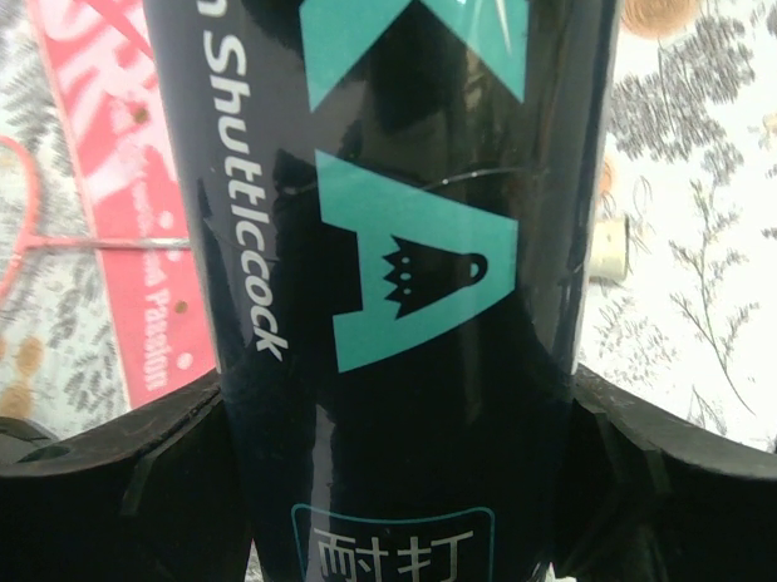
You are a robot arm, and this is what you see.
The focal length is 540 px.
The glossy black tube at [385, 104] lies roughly 4 inches from the fingertips.
